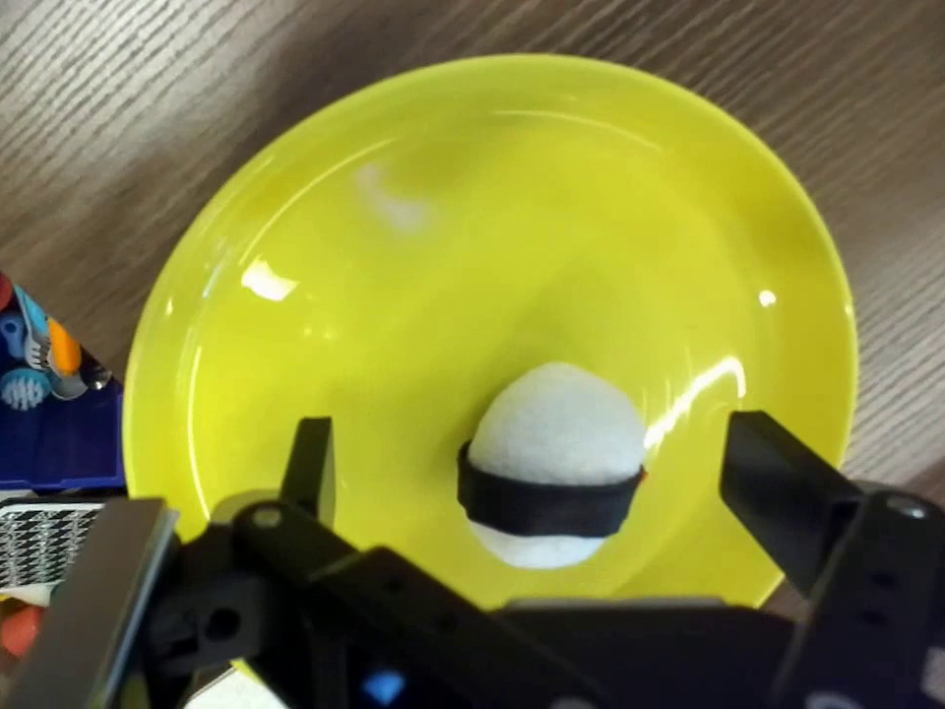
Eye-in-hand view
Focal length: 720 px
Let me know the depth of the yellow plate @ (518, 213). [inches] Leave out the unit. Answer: 7.0
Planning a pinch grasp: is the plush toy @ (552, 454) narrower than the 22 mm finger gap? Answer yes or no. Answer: no
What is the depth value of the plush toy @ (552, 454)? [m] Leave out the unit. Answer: 0.165
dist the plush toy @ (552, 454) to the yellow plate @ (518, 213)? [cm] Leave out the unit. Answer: 5.9
